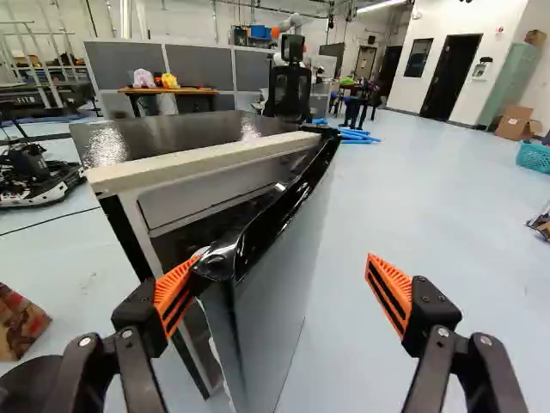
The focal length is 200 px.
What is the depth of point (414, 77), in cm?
587.2
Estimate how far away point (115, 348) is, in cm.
9.8
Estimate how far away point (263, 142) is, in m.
0.38
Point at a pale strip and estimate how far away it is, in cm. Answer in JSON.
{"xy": [193, 166], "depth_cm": 29.3}
